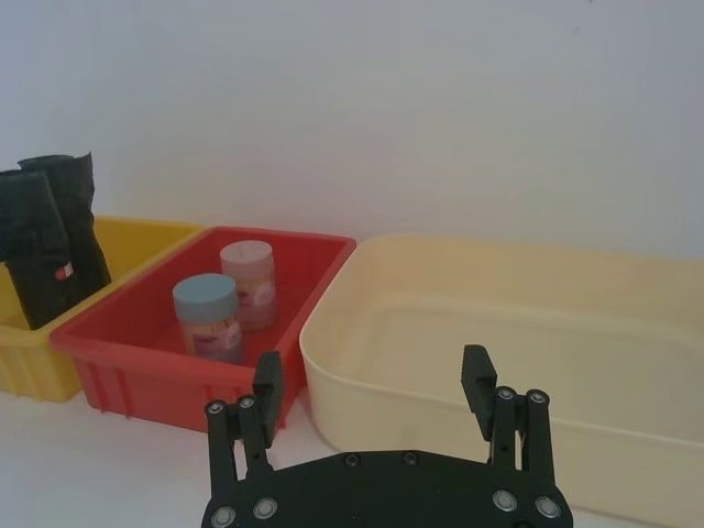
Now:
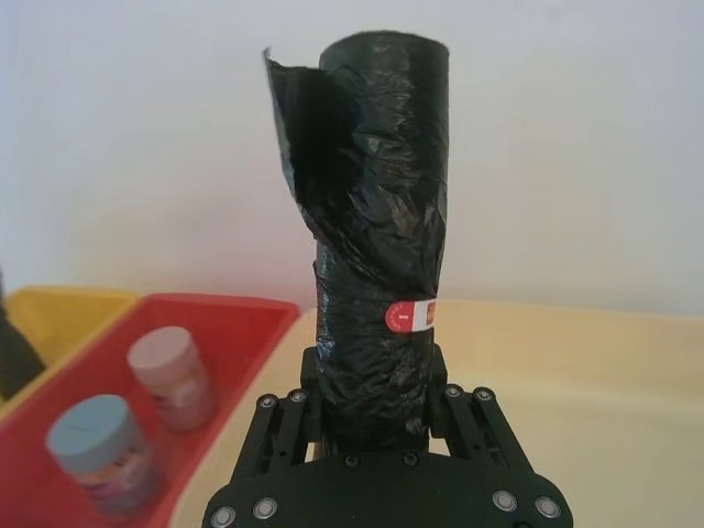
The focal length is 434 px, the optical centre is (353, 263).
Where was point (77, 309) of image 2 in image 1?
[136, 239]
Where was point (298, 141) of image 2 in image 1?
moved
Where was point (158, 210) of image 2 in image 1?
[221, 159]
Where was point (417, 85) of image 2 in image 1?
moved
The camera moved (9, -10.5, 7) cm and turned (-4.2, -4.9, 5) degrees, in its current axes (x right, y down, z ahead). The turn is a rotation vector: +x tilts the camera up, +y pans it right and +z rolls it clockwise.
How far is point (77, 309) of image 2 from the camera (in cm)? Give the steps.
In image 1: (136, 239)
Lens distortion: small
Without the rotation = (136, 239) rotated by (4.2, 4.9, -5) degrees = (177, 225)
Parallax in x = 177 - 77 = 100 px
Pixels from centre = 177 - 353 = -176 px
Depth = (focal length × move right - pixels from centre × move ahead) / parallax = (434 × 9 - (-176) × 7) / 100 = (3906 - (-1232)) / 100 = 5138 / 100 = 51.4 cm
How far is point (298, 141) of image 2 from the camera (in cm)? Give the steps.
In image 1: it moved, so can't triangulate
Estimated depth ≈ 11.0 cm
